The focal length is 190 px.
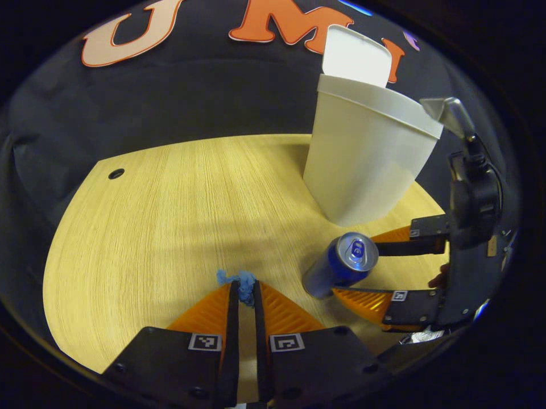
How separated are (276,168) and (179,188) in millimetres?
223

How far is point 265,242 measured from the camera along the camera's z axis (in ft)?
0.88

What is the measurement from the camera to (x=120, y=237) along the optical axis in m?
0.23

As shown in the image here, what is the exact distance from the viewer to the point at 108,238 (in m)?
0.22

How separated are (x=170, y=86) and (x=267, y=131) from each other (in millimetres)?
364

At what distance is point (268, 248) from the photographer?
0.852ft

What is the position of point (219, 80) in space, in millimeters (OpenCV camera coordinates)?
(-131, -405, 391)

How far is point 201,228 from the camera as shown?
271mm

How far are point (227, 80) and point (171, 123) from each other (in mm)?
228

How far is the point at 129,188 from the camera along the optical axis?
0.32 m

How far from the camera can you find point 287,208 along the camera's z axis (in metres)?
0.33

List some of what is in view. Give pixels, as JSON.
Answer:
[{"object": "small blue crumpled paper", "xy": [242, 282]}, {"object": "white garbage bin", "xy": [363, 165]}]

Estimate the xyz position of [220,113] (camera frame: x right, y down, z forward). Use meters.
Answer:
(-0.148, -0.320, 0.480)

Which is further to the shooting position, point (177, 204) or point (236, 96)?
point (236, 96)

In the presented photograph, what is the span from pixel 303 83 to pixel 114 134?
0.65m

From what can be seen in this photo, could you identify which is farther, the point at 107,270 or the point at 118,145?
the point at 118,145

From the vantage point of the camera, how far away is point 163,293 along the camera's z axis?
0.18 metres

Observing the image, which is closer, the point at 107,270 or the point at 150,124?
the point at 107,270
